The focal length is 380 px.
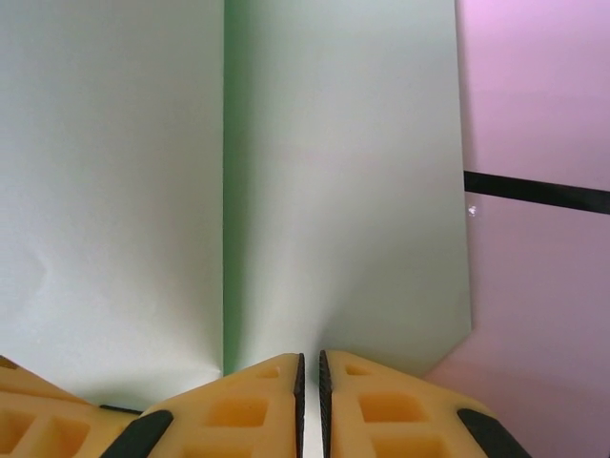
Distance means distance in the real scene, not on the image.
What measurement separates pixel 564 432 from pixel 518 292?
29mm

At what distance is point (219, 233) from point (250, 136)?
2.5cm

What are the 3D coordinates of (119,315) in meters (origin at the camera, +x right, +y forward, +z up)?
(-0.042, 0.084, -0.018)

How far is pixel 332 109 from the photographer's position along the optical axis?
8.3cm

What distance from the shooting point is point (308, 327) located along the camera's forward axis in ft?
0.302

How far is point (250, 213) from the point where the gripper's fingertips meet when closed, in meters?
0.042

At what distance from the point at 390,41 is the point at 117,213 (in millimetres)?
68

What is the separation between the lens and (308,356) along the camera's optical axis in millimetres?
94

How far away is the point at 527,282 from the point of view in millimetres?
73

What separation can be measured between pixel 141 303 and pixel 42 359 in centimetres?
2.7

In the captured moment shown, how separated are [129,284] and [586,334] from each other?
93 millimetres

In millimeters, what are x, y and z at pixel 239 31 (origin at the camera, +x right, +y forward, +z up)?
(-16, 90, 49)

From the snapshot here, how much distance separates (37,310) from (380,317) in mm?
74

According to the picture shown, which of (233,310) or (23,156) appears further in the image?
(233,310)

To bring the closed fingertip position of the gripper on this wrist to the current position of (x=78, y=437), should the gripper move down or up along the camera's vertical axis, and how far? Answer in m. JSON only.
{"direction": "down", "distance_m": 0.018}

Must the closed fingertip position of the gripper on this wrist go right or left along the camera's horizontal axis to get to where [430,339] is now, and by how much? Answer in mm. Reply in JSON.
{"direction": "right", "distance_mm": 25}

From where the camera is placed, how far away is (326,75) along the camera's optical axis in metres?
0.083

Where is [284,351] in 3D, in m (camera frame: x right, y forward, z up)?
(-0.005, 0.097, -0.030)

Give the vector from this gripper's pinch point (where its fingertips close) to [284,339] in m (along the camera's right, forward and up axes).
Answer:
(-0.007, 0.003, 0.007)

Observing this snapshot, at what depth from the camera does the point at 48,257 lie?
7.8cm

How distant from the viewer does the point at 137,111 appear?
79 millimetres

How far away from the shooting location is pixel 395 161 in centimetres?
7.9

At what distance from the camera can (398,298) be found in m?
0.082
